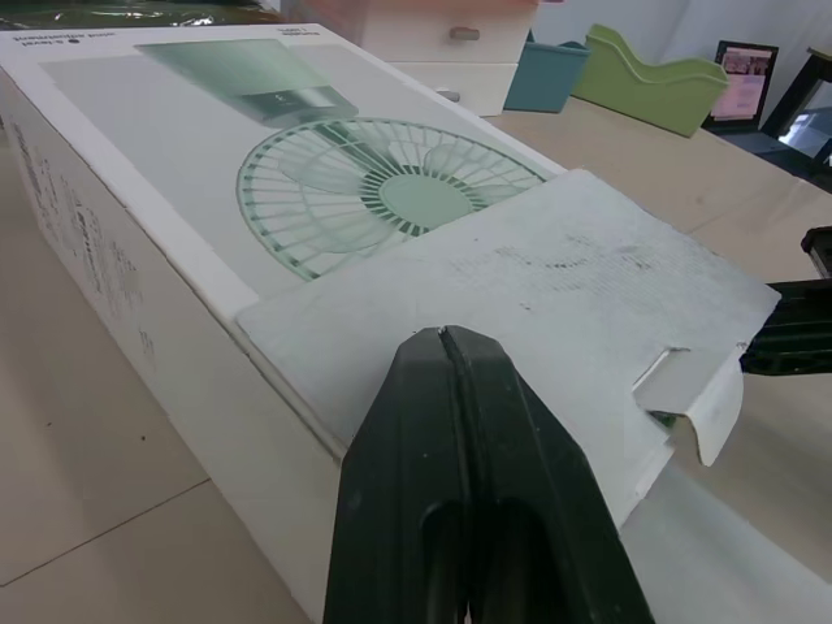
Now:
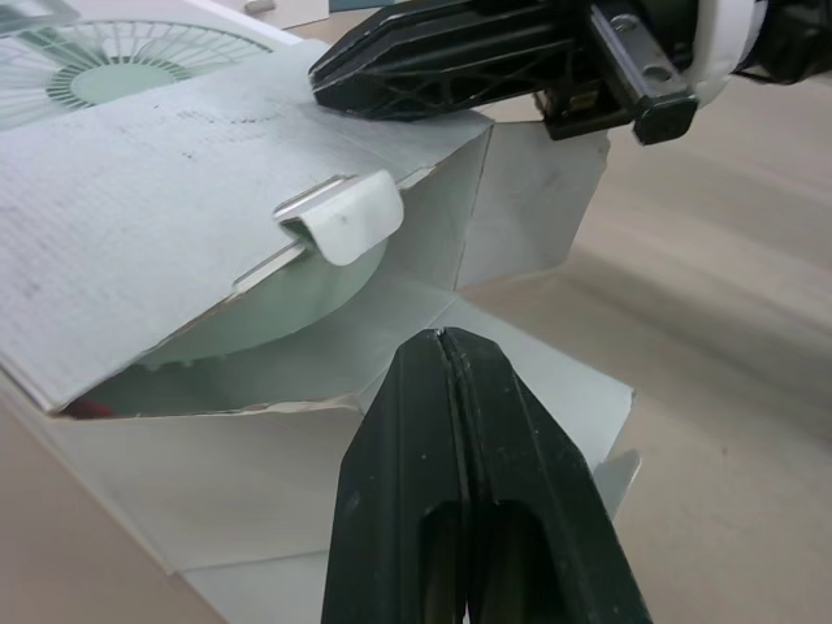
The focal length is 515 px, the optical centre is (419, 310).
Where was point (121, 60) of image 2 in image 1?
[413, 170]
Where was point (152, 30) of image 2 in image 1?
[426, 137]
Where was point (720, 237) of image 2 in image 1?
out of view
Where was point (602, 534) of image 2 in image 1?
on the gripper
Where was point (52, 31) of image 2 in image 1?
[342, 127]
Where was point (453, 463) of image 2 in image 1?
on the gripper
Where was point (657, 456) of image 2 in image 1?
out of view
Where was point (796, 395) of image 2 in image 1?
out of view
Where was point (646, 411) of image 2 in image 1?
out of view
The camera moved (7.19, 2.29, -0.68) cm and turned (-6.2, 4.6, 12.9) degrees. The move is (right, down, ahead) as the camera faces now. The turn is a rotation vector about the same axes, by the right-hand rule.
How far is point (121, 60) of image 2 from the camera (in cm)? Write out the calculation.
Match in image 1: (413, 170)
Lens distortion: small
With the camera's turn undone = (413, 170) rotated by (6.2, -4.6, -12.9) degrees = (332, 117)
Disparity in x = 332 - 121 = 211 px
Pixels from centre = 332 - 419 = -87 px
Depth = (focal length × move right - pixels from centre × move ahead) / disparity = (515 × 7.19 - (-87) × (-0.68)) / 211 = (3702.85 - 59.16) / 211 = 3643.69 / 211 = 17.3 cm
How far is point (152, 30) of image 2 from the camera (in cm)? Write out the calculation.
Match in image 1: (426, 137)
Lens distortion: small
With the camera's turn undone = (426, 137) rotated by (6.2, -4.6, -12.9) degrees = (337, 79)
Disparity in x = 337 - 152 = 185 px
Pixels from centre = 337 - 419 = -82 px
Depth = (focal length × move right - pixels from centre × move ahead) / disparity = (515 × 7.19 - (-82) × (-0.68)) / 185 = (3702.85 - 55.76) / 185 = 3647.09 / 185 = 19.7 cm
